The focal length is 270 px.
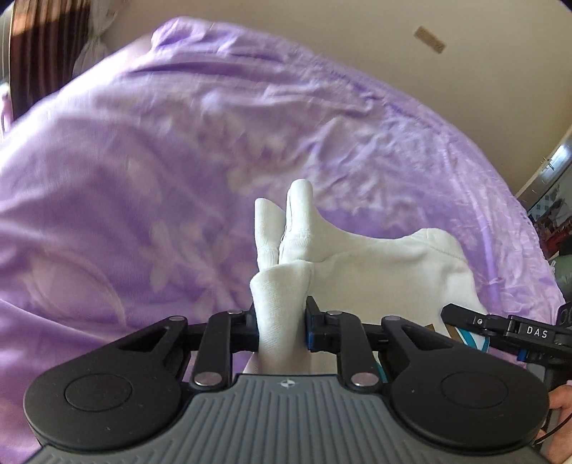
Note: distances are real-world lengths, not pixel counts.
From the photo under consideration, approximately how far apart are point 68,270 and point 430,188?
0.574m

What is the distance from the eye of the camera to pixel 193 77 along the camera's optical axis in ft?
1.135

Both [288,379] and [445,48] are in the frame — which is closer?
[288,379]

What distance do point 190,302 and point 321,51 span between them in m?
1.694

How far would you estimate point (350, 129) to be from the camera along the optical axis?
47.6 centimetres

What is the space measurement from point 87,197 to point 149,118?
119 millimetres

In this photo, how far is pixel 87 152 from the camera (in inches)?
6.61

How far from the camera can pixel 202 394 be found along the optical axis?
54 mm

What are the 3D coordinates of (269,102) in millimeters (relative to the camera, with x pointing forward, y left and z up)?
(362, 27, 204)

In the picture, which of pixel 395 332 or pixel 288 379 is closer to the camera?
pixel 288 379

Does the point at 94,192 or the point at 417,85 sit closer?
the point at 94,192

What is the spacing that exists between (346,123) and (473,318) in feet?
1.366

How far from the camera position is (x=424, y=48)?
4.166 ft

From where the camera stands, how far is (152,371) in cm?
5.8

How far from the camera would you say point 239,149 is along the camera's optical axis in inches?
11.47

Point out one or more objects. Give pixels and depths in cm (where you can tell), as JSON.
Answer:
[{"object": "beige wall", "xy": [393, 54], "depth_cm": 133.0}, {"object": "small white garment", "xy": [375, 264]}, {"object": "purple floral bedspread", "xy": [143, 186], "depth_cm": 19.4}]

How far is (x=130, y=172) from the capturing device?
18.9 centimetres

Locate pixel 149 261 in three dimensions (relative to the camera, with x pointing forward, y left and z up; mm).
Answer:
(174, 99, -16)
